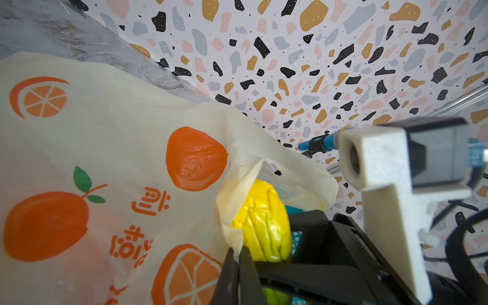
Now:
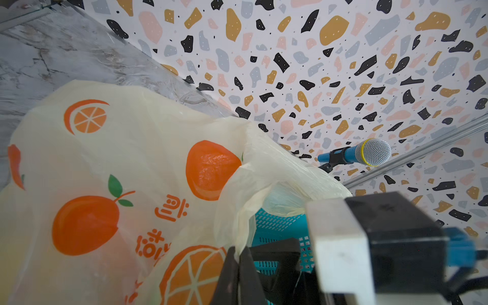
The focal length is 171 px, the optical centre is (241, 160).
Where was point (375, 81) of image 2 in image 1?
[352, 70]
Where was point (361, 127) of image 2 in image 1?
[338, 116]
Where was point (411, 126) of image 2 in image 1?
[383, 116]
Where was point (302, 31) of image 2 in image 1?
[282, 14]
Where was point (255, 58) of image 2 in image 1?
[234, 41]
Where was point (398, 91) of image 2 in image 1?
[373, 81]
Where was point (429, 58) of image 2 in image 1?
[401, 49]
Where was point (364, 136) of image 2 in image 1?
[341, 125]
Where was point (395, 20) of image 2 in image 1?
[371, 9]
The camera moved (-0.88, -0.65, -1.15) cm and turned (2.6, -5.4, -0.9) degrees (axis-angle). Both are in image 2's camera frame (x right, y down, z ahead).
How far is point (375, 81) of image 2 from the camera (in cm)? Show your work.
Match in image 1: (352, 70)
Lens distortion: small, but non-square pixels can throw off triangulation
Estimated depth ≈ 51.7 cm
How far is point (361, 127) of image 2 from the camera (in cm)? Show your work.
Match in image 1: (338, 116)
Lens distortion: small
With the camera's turn undone = (338, 116) rotated by (-2.6, 5.4, 0.9) degrees = (360, 123)
Shift in y = 123 - 127 = -4 px, too small to triangulate
Estimated depth ≈ 63.9 cm
